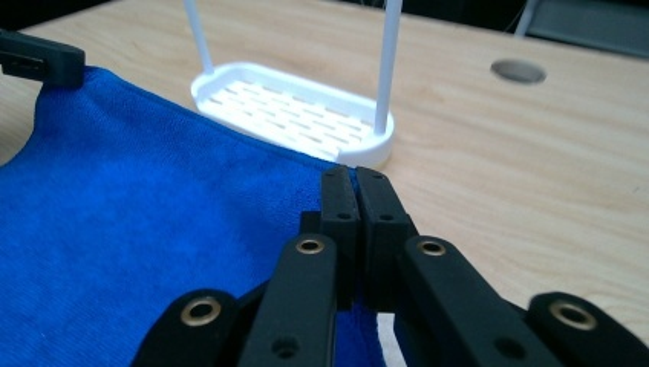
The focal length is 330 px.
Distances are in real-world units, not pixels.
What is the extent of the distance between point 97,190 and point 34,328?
0.281 feet

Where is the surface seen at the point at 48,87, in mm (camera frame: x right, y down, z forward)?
(-187, -65, 224)

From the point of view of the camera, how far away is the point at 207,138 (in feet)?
0.646

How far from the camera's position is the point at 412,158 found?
23.6 centimetres

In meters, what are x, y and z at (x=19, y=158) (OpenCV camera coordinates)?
(-0.216, -0.018, 0.234)

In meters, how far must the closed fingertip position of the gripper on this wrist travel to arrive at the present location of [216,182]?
0.111

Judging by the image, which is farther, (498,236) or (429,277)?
(498,236)

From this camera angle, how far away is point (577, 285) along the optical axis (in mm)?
166

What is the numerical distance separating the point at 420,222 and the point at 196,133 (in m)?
0.143

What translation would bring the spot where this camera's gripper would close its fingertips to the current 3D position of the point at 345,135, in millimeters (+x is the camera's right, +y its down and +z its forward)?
(6, -40, 123)

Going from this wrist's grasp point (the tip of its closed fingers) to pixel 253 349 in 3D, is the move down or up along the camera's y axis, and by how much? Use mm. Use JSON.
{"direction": "down", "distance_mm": 18}

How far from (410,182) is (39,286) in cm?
21.8

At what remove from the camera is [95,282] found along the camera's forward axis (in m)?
0.175

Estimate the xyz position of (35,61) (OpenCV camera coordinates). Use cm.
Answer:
(-18.1, -7.6, 20.8)

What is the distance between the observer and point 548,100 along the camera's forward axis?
284mm

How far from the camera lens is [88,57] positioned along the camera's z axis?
363 mm

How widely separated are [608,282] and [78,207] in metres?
0.302

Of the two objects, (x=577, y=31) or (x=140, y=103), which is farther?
(x=577, y=31)

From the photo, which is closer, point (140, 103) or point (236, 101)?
point (140, 103)

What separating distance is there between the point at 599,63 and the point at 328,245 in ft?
1.302

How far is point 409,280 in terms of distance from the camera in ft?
0.223

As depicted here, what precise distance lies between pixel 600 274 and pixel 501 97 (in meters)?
0.172

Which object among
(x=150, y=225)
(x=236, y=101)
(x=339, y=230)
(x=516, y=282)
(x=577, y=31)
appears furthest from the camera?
(x=577, y=31)

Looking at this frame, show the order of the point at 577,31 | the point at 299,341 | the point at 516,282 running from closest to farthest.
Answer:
the point at 299,341
the point at 516,282
the point at 577,31

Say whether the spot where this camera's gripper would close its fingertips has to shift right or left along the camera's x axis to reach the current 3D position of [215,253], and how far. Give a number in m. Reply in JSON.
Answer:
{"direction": "left", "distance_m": 0.068}

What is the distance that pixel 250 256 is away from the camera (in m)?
0.174

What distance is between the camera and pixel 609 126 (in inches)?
10.12
